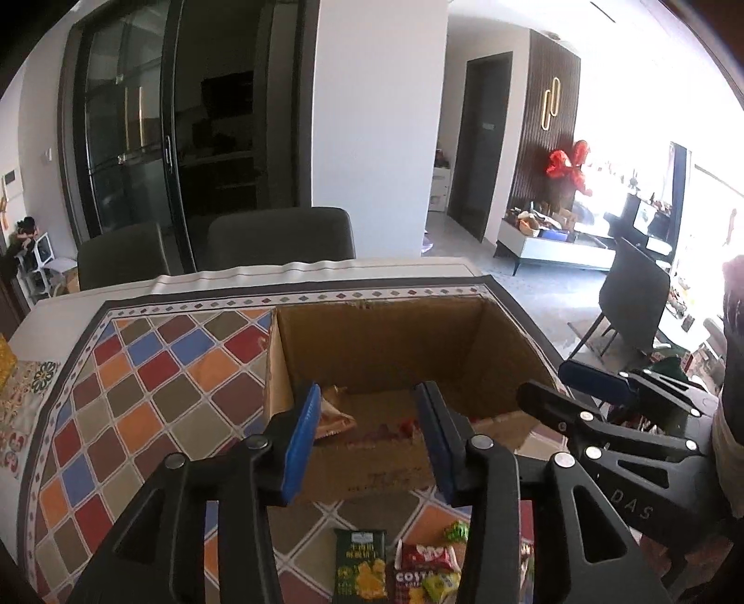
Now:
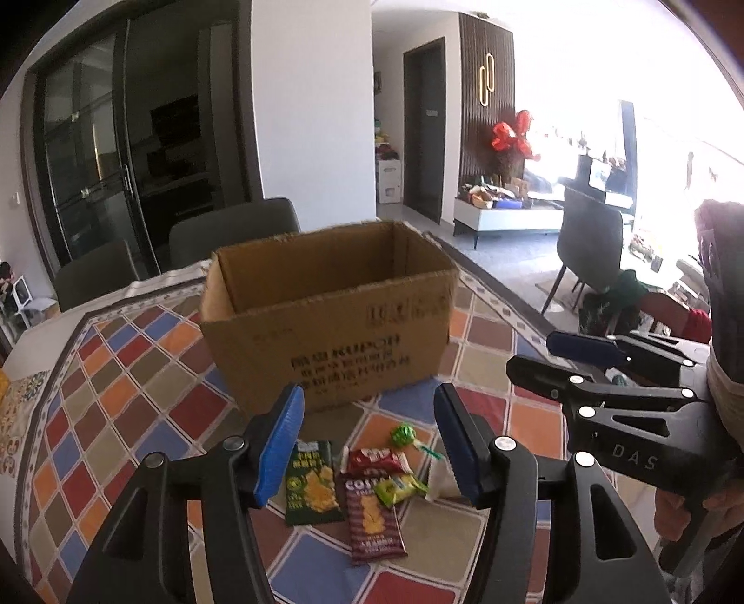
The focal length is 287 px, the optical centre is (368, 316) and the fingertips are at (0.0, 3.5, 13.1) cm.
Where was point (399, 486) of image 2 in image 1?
[448, 585]
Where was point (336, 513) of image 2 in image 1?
[383, 600]
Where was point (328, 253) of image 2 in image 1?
[409, 326]
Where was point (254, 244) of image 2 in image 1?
[323, 305]
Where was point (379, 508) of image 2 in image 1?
[425, 599]
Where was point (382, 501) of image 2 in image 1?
[429, 596]
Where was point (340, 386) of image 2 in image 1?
[396, 470]
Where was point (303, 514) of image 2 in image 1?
[351, 599]
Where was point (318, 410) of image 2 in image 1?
[374, 495]
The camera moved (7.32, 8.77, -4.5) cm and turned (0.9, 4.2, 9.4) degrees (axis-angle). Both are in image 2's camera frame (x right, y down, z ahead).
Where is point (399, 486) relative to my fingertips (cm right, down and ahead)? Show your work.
In image 1: (448, 585)
Lens distortion: too large to triangulate
Depth ≈ 21.2 cm
Right of the camera ≈ 2.7 cm
Down from the camera ≈ 14.6 cm
From the fingertips = (right, down, depth) − fingertips = (2.7, 14.6, 21.2) − (0.0, 3.5, 13.1) = (2.7, 11.1, 8.1) cm
Would the fingertips close on that exact spot? no
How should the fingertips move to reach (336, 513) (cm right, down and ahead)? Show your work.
In image 1: (383, 600)
Lens distortion: too large to triangulate
Depth ≈ 20.6 cm
Right of the camera ≈ -2.8 cm
Down from the camera ≈ 17.2 cm
From the fingertips = (right, down, depth) − fingertips = (-2.8, 17.2, 20.6) − (0.0, 3.5, 13.1) = (-2.8, 13.7, 7.5) cm
Would the fingertips close on that exact spot? no
